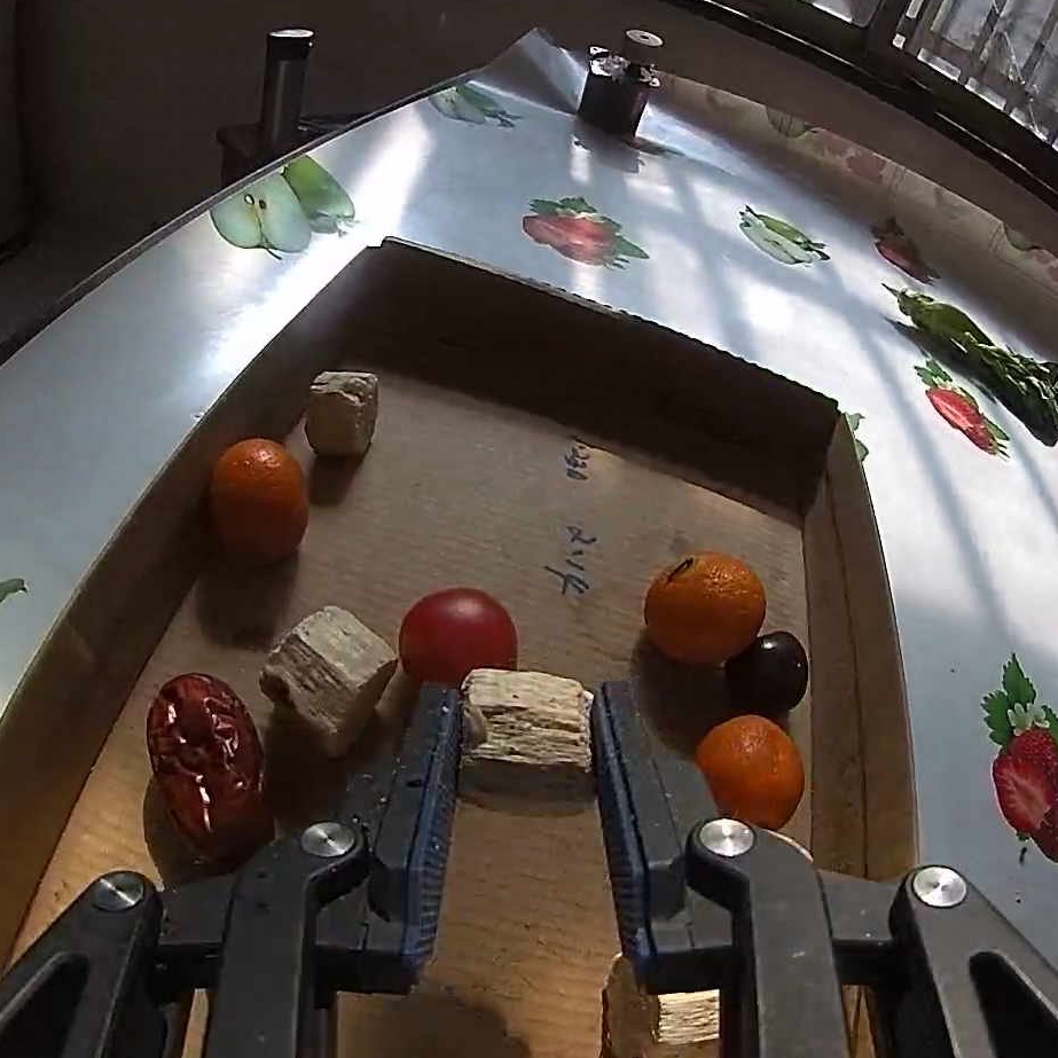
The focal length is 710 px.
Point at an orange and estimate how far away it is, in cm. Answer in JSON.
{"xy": [704, 606], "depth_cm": 18.8}
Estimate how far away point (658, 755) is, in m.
0.10
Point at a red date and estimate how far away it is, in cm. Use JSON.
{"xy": [201, 730], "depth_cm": 13.3}
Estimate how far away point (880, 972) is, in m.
0.06
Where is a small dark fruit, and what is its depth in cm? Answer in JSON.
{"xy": [768, 679], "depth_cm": 19.2}
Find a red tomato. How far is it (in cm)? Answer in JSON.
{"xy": [456, 633], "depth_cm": 16.4}
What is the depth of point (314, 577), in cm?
19.5
